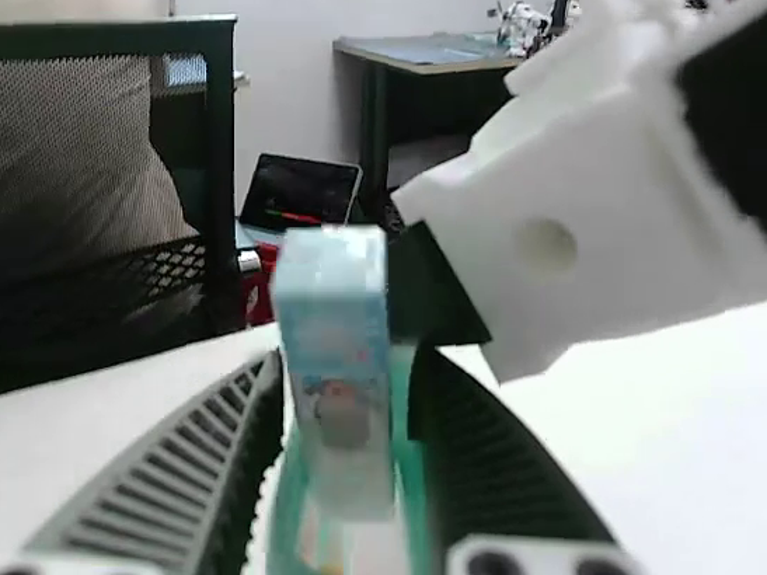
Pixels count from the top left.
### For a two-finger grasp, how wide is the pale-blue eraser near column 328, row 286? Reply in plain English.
The real-world width of the pale-blue eraser near column 328, row 286 is close to 1.8 cm.

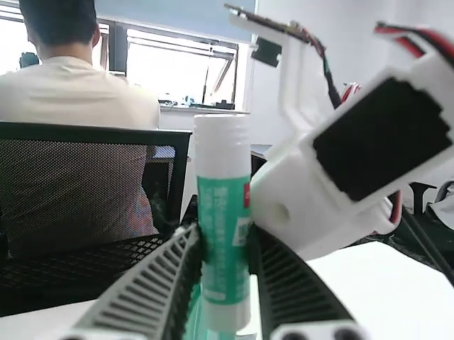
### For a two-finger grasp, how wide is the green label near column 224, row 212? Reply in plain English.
The real-world width of the green label near column 224, row 212 is close to 1.5 cm.

